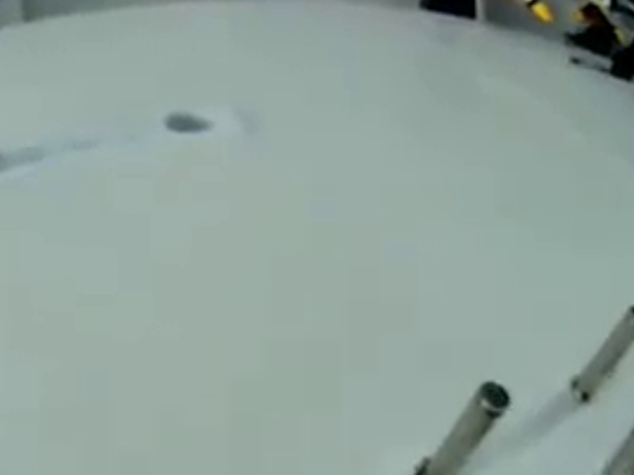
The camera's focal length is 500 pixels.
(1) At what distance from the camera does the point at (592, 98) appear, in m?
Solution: 0.808 m.
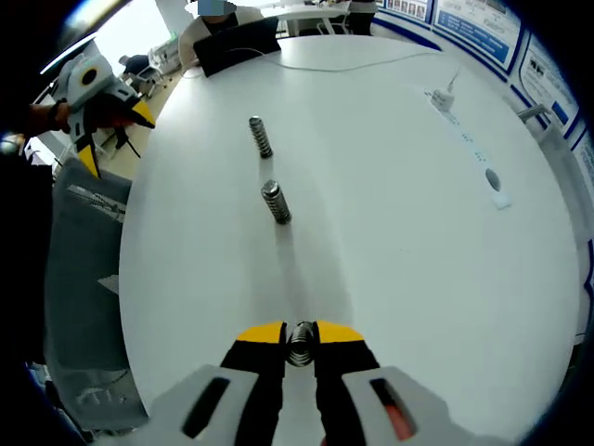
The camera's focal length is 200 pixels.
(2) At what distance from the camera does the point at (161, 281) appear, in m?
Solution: 0.184 m.
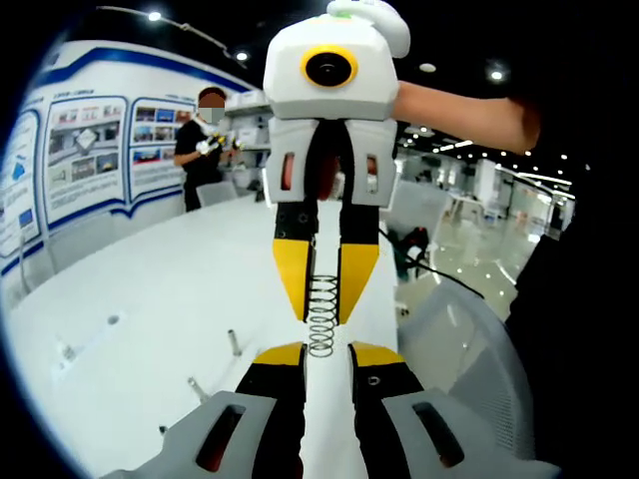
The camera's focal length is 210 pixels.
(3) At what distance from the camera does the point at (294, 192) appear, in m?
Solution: 0.115 m.
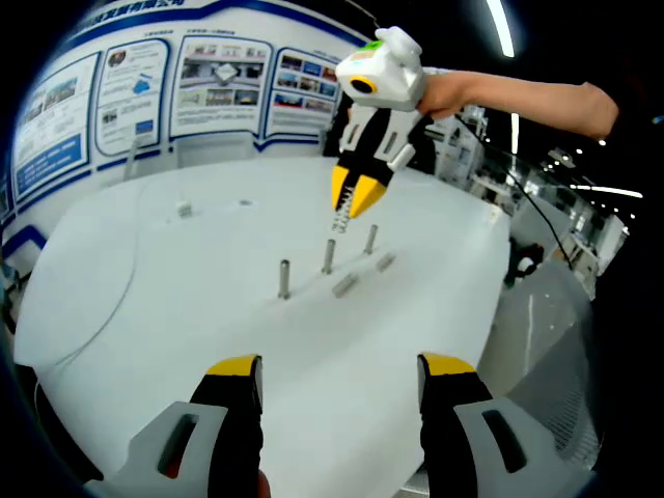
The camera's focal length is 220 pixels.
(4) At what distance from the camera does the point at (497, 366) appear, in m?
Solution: 0.240 m.
